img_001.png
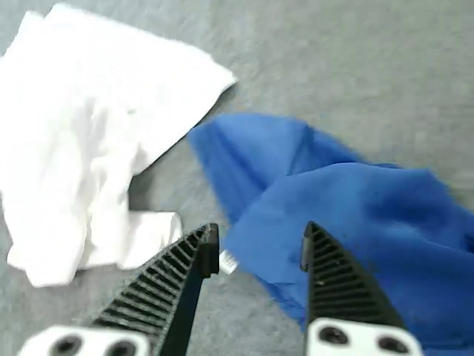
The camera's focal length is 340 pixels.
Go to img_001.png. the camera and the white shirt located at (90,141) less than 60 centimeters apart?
yep
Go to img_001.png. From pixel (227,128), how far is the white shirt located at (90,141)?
10.8 centimeters
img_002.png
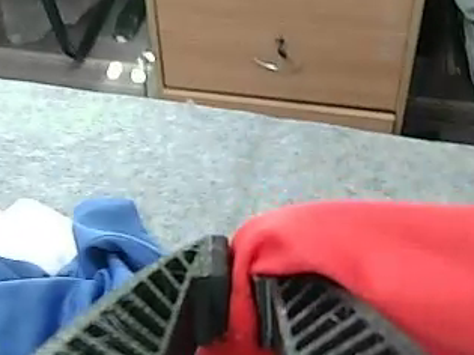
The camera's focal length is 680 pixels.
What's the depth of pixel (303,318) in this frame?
10.9 centimeters
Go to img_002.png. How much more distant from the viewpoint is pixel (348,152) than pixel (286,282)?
48.1 centimeters
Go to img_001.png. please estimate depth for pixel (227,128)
27.5 centimeters
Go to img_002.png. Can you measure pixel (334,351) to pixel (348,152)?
51.4 centimeters
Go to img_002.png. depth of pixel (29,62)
173.6 centimeters
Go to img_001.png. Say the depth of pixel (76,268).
26.7 centimeters
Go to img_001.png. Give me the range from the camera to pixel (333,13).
30.4 centimeters
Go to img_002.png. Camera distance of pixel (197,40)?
132.1 centimeters
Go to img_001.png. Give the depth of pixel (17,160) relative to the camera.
24.8 centimeters
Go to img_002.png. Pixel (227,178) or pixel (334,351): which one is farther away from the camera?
pixel (227,178)
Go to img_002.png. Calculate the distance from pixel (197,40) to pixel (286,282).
123.6 centimeters
